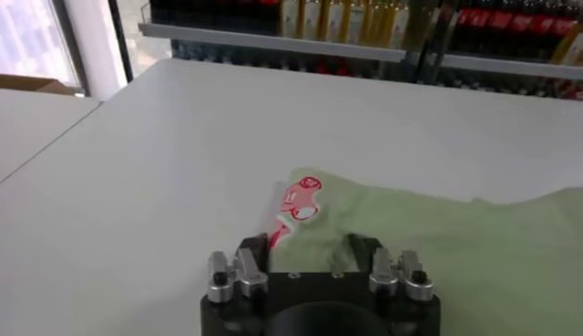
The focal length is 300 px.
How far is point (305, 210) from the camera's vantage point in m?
0.25

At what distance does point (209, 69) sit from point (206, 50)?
77.4 centimetres

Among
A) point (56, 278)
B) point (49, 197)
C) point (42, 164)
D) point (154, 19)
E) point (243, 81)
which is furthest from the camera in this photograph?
point (154, 19)

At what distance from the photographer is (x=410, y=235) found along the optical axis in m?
0.26

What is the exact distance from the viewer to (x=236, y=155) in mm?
329

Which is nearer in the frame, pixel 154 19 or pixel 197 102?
pixel 197 102

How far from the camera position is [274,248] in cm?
22.6

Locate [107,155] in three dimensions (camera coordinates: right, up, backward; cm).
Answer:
(-19.0, 1.8, -30.7)

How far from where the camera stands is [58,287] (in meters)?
0.20

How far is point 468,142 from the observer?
0.40m

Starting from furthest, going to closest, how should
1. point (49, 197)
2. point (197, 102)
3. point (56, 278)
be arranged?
point (197, 102) > point (49, 197) > point (56, 278)

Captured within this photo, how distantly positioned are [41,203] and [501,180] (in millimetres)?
459

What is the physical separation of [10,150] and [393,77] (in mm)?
1117

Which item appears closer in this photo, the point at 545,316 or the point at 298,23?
the point at 545,316

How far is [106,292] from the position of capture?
0.20 m

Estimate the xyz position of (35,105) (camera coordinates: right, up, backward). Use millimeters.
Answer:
(-317, 83, -369)

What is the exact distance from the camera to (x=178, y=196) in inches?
10.72

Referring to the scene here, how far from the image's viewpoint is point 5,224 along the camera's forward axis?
23.0 cm

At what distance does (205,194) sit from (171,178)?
41 mm

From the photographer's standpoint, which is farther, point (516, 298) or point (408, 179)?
point (408, 179)

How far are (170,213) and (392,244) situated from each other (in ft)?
0.63

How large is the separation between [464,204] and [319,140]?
171mm

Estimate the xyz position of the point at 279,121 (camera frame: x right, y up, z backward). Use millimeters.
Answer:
(-16, 67, -395)
